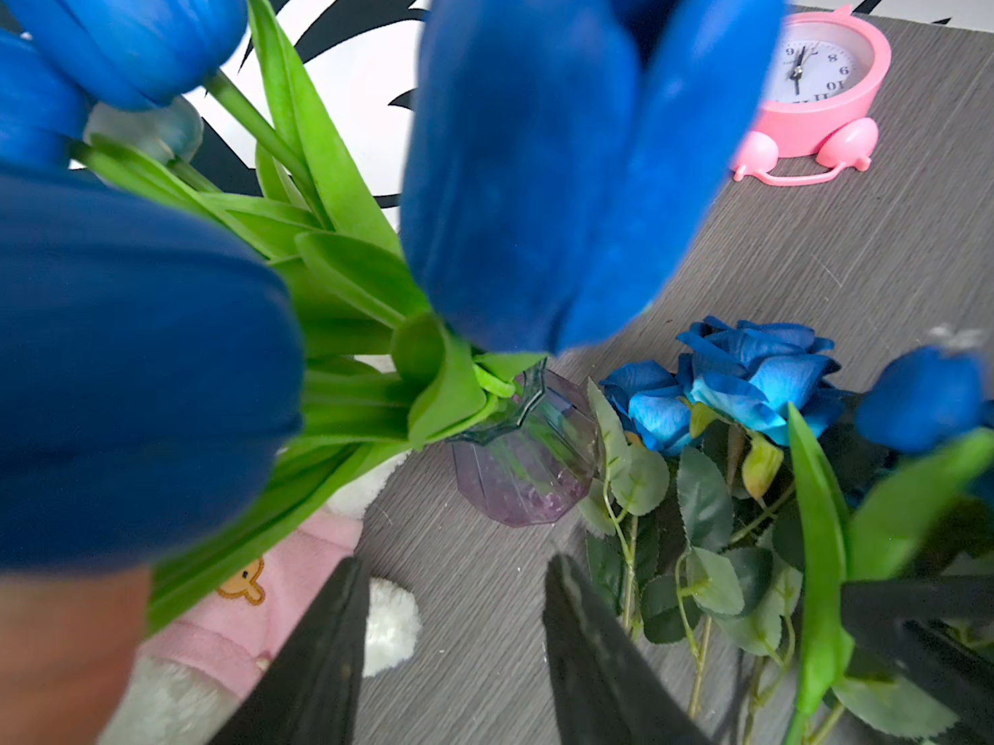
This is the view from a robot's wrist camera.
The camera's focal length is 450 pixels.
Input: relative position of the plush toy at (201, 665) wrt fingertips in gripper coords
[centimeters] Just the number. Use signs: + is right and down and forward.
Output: [-13.2, 17.2, 7.6]
